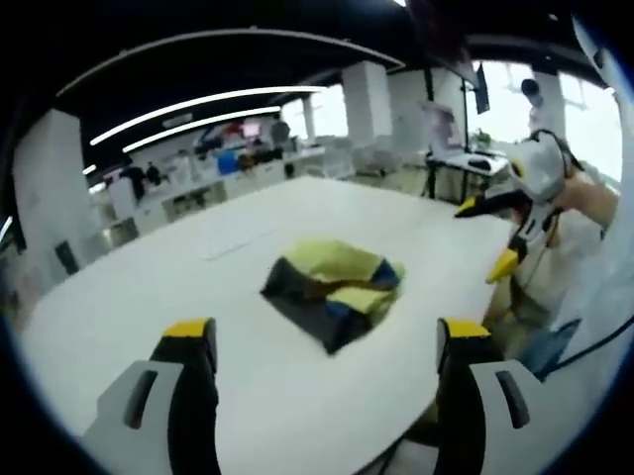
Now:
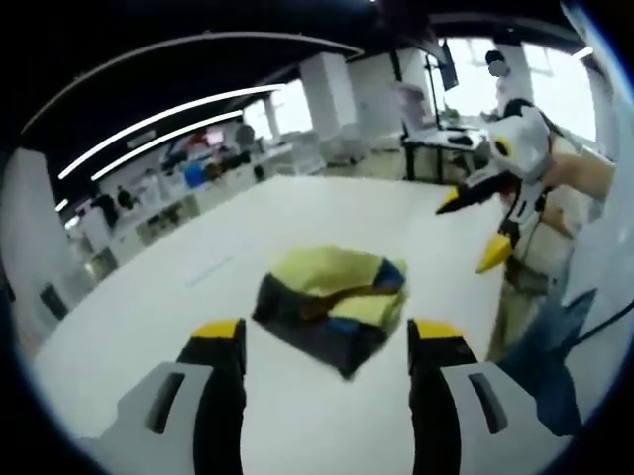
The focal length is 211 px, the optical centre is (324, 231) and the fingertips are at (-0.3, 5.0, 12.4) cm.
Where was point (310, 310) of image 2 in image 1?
[312, 292]
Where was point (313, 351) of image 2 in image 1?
[307, 328]
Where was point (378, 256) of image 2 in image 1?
[379, 256]
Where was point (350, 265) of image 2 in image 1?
[353, 260]
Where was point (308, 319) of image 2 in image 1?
[308, 299]
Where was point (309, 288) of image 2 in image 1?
[315, 273]
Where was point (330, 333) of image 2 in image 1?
[324, 314]
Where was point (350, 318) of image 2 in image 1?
[343, 303]
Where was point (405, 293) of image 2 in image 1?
[398, 292]
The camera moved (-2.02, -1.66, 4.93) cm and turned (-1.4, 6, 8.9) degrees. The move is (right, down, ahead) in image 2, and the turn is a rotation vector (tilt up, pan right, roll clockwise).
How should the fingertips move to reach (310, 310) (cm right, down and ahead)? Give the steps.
Same point in image 1: (312, 292)
Lens distortion: too large to triangulate
Depth ≈ 29.0 cm
Right of the camera ≈ -2.0 cm
Down from the camera ≈ 11.3 cm
Offset = (right, down, depth) - fingertips = (-2.0, 11.3, 29.0) - (-0.3, 5.0, 12.4) = (-1.7, 6.3, 16.6) cm
Would closing now pinch that exact spot? no
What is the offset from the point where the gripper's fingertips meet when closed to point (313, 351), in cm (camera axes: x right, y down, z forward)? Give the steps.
Same point in image 1: (307, 328)
Lens distortion: too large to triangulate
Depth ≈ 24.7 cm
Right of the camera ≈ -1.4 cm
Down from the camera ≈ 15.9 cm
Offset = (right, down, depth) - fingertips = (-1.4, 15.9, 24.7) - (-0.3, 5.0, 12.4) = (-1.1, 10.9, 12.3) cm
Would closing now pinch that exact spot? no
